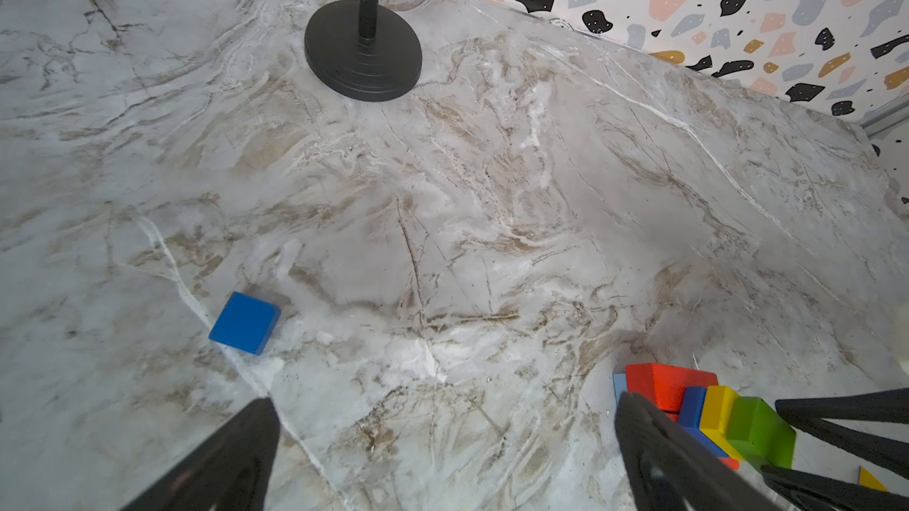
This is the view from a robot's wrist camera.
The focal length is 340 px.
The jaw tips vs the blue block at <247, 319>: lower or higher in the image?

lower

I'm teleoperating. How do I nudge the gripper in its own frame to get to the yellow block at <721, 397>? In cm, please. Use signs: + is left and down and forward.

(-18.1, 10.9, 9.0)

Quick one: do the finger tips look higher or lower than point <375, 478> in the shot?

higher

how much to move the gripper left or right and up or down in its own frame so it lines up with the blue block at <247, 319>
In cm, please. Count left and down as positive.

(12.8, 6.3)

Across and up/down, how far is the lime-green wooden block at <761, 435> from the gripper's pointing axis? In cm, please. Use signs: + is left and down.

(-18.8, 10.9)

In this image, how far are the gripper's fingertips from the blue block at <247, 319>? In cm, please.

18.2

